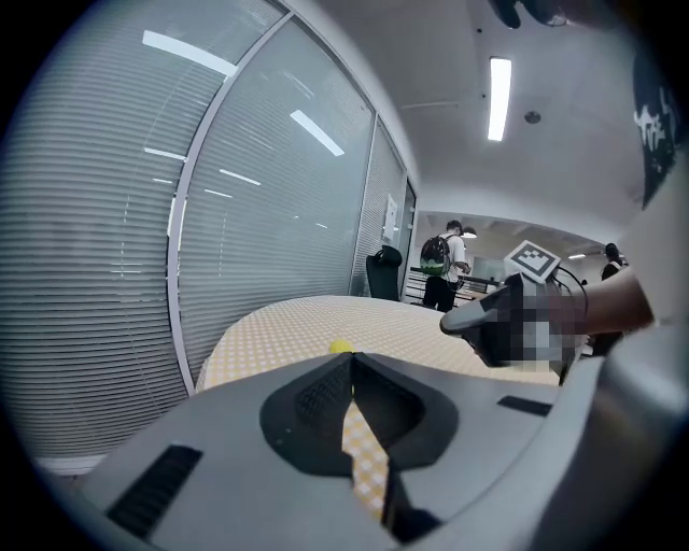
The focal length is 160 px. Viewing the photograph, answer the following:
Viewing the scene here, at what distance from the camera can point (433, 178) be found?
2.40m

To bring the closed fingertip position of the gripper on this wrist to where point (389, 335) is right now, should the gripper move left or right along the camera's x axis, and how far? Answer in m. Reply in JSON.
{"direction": "right", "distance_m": 0.120}

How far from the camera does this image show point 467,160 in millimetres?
2044

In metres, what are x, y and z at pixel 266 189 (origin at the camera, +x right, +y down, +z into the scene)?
(-0.315, -0.342, 0.565)

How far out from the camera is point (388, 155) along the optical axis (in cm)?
137.4

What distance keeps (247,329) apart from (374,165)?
142.5 centimetres

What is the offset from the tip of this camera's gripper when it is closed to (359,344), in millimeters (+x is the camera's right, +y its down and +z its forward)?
(24, 117, 274)

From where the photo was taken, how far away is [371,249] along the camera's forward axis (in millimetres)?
1414

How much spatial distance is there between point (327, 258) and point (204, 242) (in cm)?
64.4

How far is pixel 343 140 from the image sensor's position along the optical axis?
85.1 centimetres

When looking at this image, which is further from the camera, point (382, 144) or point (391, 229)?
point (391, 229)

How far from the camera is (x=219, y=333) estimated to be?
1.655ft

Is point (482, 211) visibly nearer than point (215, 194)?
No

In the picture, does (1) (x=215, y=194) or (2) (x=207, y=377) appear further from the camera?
(1) (x=215, y=194)

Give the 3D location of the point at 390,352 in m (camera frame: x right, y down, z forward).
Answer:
(0.106, 0.184, 0.364)

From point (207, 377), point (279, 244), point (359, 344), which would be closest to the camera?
point (207, 377)

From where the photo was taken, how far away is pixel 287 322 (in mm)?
452

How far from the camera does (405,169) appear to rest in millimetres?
1780

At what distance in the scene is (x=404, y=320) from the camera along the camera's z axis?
1.992ft

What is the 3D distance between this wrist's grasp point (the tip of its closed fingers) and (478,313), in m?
0.17

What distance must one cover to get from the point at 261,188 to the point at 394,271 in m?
1.18

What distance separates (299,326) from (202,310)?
36.3 centimetres

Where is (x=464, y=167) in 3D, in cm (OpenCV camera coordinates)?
(200.5, -184.9, 209.9)

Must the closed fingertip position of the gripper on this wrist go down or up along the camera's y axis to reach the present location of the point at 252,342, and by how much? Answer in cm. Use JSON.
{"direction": "down", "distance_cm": 9.3}

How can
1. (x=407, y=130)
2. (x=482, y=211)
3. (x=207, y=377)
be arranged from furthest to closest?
(x=482, y=211), (x=407, y=130), (x=207, y=377)

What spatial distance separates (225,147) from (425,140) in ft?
10.50

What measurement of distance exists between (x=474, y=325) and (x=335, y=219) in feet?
2.97
